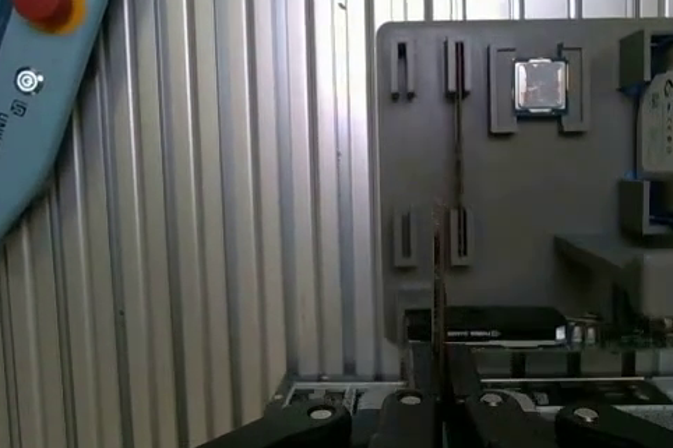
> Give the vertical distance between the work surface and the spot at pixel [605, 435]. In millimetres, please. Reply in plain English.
It's 281 millimeters up.
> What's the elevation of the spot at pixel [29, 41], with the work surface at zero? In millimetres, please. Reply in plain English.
It's 36 millimeters up.
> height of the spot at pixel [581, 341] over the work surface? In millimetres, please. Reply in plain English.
It's 77 millimeters up.
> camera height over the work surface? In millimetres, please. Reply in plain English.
The camera is at 374 millimeters.
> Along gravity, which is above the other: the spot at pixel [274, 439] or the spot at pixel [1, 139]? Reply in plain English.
The spot at pixel [274, 439] is higher.
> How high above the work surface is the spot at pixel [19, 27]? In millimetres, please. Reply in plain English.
Its height is 36 millimeters.
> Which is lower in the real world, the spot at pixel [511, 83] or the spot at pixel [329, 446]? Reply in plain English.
It's the spot at pixel [511, 83].
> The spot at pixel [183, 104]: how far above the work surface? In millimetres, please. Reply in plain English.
It's 0 millimeters up.
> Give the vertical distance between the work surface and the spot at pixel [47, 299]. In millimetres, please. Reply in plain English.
Its height is 0 millimeters.
